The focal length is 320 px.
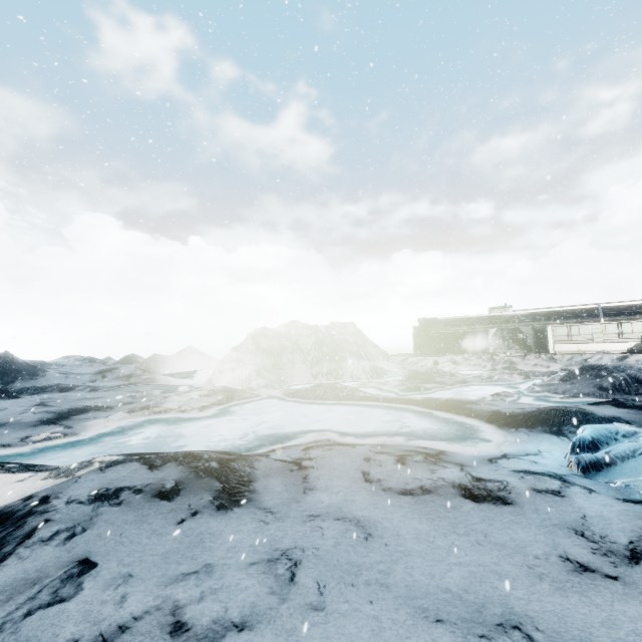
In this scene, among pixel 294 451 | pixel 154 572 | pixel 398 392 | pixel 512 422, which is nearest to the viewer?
pixel 154 572

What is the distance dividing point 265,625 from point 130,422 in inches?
602

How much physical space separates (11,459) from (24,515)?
8.22 metres

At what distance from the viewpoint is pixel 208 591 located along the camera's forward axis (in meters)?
4.31

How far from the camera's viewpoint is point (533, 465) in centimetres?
795

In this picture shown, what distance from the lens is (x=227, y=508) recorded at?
6484 millimetres

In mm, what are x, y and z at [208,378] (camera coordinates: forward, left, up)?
(29547, 10388, -5309)

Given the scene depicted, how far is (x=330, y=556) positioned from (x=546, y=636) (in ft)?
9.04

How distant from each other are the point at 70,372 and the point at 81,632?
45356mm

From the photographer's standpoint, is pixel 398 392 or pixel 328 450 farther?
pixel 398 392

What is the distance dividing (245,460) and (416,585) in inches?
228

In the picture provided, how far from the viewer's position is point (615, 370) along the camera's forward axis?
17172 millimetres

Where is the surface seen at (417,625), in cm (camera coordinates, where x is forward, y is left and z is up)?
(376, -113, -357)

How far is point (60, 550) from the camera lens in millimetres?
5152

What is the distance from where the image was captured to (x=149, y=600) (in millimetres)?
4195

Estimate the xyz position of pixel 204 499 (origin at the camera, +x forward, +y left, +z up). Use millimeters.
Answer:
(6707, 2442, -3720)

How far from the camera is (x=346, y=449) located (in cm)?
961

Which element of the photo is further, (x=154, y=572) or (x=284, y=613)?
(x=154, y=572)

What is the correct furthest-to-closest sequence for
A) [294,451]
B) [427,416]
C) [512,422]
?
[427,416]
[512,422]
[294,451]

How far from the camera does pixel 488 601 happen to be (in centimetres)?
410

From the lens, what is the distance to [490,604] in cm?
405

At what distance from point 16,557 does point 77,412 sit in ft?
48.0

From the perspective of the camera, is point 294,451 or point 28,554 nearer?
point 28,554
